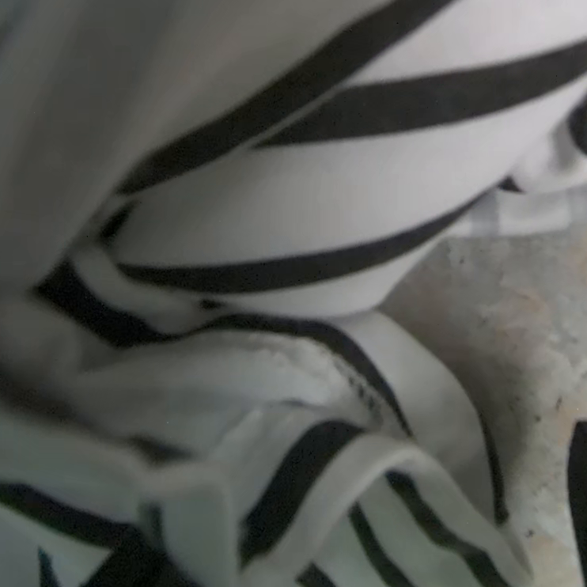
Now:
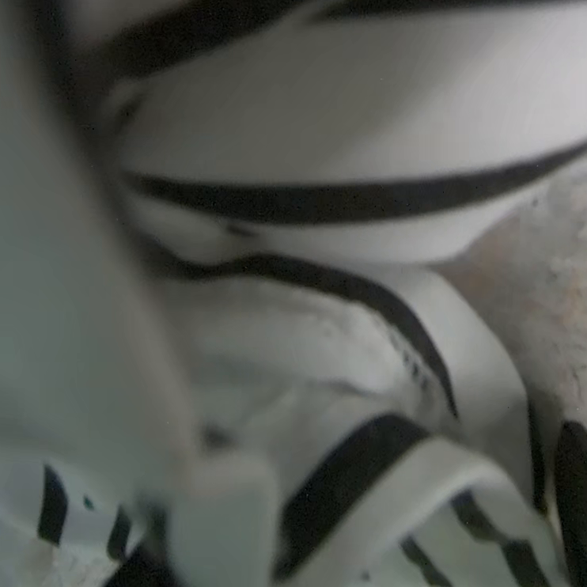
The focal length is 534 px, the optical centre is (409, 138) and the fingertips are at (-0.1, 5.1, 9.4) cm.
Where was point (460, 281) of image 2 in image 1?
[413, 330]
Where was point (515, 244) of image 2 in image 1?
[449, 297]
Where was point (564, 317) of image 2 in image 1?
[496, 356]
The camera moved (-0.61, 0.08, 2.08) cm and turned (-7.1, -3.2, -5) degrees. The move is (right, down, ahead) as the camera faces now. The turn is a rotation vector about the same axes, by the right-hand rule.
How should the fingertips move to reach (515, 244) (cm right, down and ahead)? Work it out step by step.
Same point in image 1: (449, 297)
Lens distortion: small
Corrected for the turn = (449, 297) rotated by (7.1, 3.2, 5) degrees = (467, 232)
Parallax in x = 467 - 515 = -48 px
Pixels from centre = 467 - 409 = 58 px
Depth = (focal length * move right - pixels from centre * move ahead) / parallax = (534 * (-0.61) - 58 * 2.08) / (-48) = (-325.74 - 120.64) / (-48) = -446.38 / (-48) = 9.3 cm
Right of the camera ~ 1.9 cm
Down from the camera ~ 1.7 cm
From the fingertips = (right, down, depth) - fingertips = (1.9, 1.7, 9.3) - (-0.1, 5.1, 9.4) = (2.0, -3.4, -0.1) cm
Would closing now pinch that exact spot? no
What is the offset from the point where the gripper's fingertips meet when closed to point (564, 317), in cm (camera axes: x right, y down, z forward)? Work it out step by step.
Same point in image 1: (496, 356)
Lens distortion: small
Corrected for the turn = (496, 356) rotated by (7.1, 3.2, 5) degrees = (507, 292)
Parallax in x = 507 - 564 = -57 px
Pixels from centre = 507 - 409 = 98 px
Depth = (focal length * move right - pixels from centre * move ahead) / parallax = (534 * (-0.61) - 98 * 2.08) / (-57) = (-325.74 - 203.84) / (-57) = -529.58 / (-57) = 9.3 cm
Right of the camera ~ 2.7 cm
Down from the camera ~ 2.9 cm
From the fingertips = (right, down, depth) - fingertips = (2.7, 2.9, 9.3) - (-0.1, 5.1, 9.4) = (2.8, -2.2, -0.1) cm
Would closing now pinch that exact spot? no
